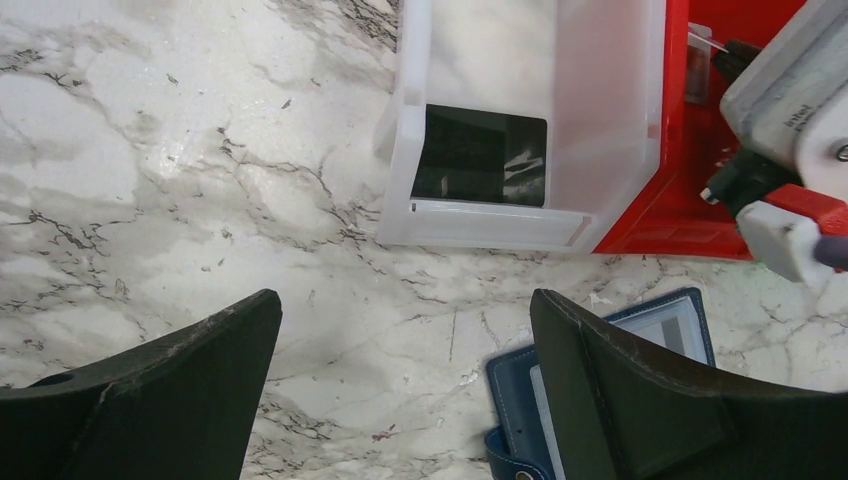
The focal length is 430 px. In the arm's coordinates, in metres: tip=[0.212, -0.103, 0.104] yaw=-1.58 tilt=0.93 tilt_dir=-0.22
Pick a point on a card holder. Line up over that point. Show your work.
Card holder: at (666, 320)
Where the gripper would land: (368, 283)
Gap right in the picture ≈ 0.189 m
Gap up in the picture ≈ -0.027 m
Picture right, in the arm's axes = (cos(yaw), sin(yaw)) = (cos(-1.58), sin(-1.58)) = (-0.009, -1.000)
Picture up, in the arm's axes = (-sin(yaw), cos(yaw)) = (1.000, -0.009)
Move = gap right * picture right + gap up * picture up = 0.189 * (-0.009, -1.000) + (-0.027) * (1.000, -0.009) = (-0.029, -0.189) m
Goal = tip + move = (0.212, -0.103) + (-0.029, -0.189) = (0.183, -0.292) m
Distance to move = sqrt((-0.029)^2 + (-0.189)^2) = 0.191 m
Lined up before the move (within 0.02 m)? 0.191 >= 0.02, so no
